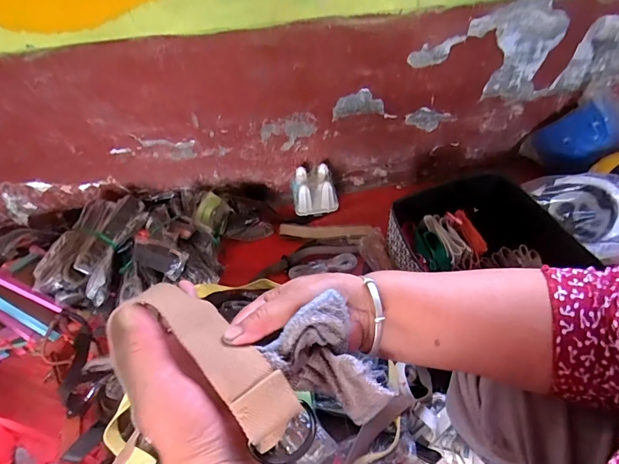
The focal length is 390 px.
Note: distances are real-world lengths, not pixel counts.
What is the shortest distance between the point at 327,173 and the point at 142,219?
1.681 feet

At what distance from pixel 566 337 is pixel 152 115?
970 mm

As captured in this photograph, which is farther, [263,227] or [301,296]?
[263,227]

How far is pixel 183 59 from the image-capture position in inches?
35.24

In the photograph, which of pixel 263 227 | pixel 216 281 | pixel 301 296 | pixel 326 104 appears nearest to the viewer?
pixel 301 296

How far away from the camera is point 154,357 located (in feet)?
0.810

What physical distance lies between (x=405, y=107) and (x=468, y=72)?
17.2cm

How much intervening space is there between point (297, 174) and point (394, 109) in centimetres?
31.4

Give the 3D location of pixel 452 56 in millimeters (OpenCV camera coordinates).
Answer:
(351, -432, 971)

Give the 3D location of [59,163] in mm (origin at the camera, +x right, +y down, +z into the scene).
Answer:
(-664, -183, 1049)

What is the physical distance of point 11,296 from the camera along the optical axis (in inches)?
32.46

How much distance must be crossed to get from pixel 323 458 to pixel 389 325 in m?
0.408

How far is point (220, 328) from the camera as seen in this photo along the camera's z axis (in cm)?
28.8

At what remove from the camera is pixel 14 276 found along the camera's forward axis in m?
0.860

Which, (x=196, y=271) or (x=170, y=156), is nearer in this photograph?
(x=196, y=271)

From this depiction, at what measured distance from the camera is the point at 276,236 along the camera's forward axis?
112.7 centimetres

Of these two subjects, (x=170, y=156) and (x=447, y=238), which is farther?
(x=170, y=156)

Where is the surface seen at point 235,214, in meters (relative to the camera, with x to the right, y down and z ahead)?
(-0.208, -0.050, 1.110)

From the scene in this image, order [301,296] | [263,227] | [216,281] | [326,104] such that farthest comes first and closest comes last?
[263,227]
[326,104]
[216,281]
[301,296]

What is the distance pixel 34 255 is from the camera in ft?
3.096

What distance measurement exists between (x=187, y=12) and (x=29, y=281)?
68.0cm

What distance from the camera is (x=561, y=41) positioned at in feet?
3.096

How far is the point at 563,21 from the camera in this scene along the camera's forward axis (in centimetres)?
91.2
